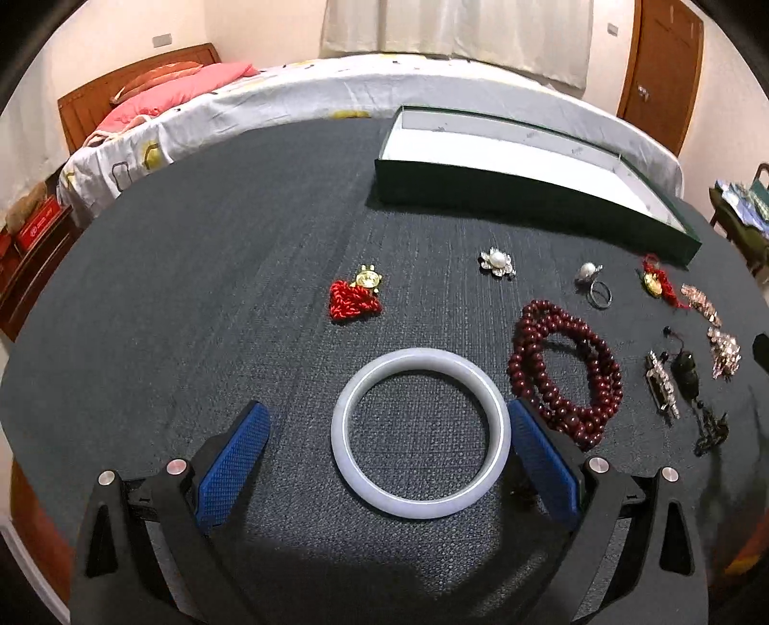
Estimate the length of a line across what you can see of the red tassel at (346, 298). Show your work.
Real size ≈ 2.1 cm
Edge pixels: (329, 302), (372, 294)
Size in pixels = √((372 − 329)² + (302 − 294)²) = 44 px
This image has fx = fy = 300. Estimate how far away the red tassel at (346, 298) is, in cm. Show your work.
Depth = focal length × real size / size in pixels = 300 × 2.1 / 44 = 14.3 cm
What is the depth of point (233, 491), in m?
0.07
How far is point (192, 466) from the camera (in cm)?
6.5
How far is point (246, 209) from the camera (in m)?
0.21
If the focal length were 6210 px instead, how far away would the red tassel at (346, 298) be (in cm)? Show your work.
Depth = focal length × real size / size in pixels = 6210 × 2.1 / 44 = 296.4 cm
